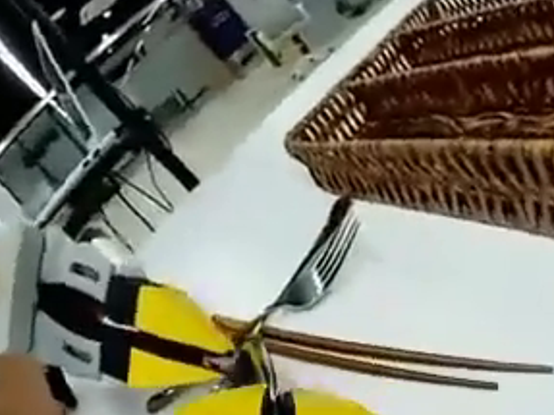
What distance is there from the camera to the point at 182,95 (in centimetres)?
537.5

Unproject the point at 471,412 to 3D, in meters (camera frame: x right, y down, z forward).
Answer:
(0.075, 0.078, 0.130)

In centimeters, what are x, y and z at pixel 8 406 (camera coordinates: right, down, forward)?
(-27.7, 20.7, 31.9)

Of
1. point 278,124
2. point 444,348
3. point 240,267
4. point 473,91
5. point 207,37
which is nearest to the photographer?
point 444,348

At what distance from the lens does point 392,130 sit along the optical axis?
0.33m

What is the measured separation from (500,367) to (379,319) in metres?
0.08

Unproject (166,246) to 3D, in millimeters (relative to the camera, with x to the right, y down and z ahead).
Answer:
(-148, 52, 536)

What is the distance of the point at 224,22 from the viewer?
5.20m

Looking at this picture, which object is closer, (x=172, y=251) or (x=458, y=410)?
(x=458, y=410)

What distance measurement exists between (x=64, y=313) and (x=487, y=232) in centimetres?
23.9

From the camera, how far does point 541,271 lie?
6.03 inches

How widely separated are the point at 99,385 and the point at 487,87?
0.41m

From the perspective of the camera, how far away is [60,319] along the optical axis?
20.8 cm

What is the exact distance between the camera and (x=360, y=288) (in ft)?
0.76

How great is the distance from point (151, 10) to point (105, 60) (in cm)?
95.2

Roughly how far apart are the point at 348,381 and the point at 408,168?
0.11 meters

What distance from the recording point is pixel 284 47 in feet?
14.17

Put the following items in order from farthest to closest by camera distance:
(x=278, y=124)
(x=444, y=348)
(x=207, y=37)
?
1. (x=207, y=37)
2. (x=278, y=124)
3. (x=444, y=348)

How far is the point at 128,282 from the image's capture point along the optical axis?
0.19 meters

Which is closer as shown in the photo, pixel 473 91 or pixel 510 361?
pixel 510 361

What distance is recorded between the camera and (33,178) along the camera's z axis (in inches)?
190.93

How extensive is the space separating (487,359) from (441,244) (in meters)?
0.08

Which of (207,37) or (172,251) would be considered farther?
(207,37)
